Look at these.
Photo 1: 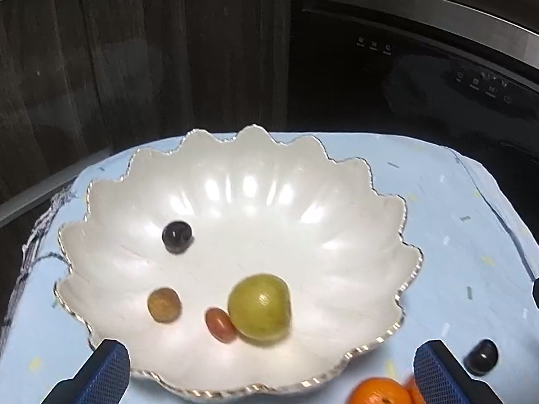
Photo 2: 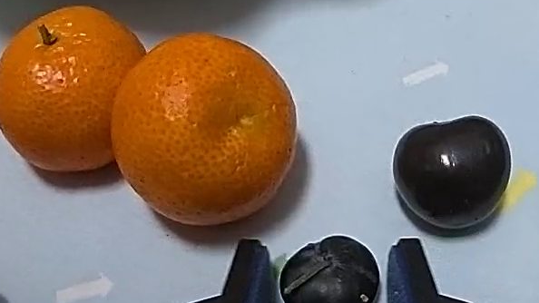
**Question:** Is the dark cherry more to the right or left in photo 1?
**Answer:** left

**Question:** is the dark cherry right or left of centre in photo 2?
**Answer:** right

